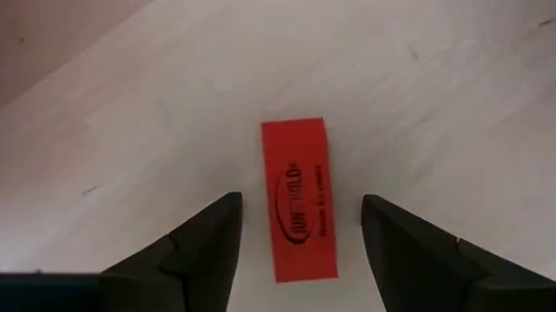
Question: Range to the wooden table at (x=478, y=80)?
Answer: The camera is 0.110 m from the wooden table at (x=478, y=80).

Question: Say the depth of the spot at pixel (x=498, y=124).
Answer: I'd say 0.111 m.

Question: Along the viewing direction, how far away is the spot at pixel (x=193, y=138)?
Answer: Estimated at 0.112 m.

Question: Tell me the distance from the camera to the spot at pixel (x=243, y=159).
Answer: Roughly 0.113 m.

Question: Along the viewing direction, how far away is the spot at pixel (x=144, y=74)?
Answer: 0.110 m.

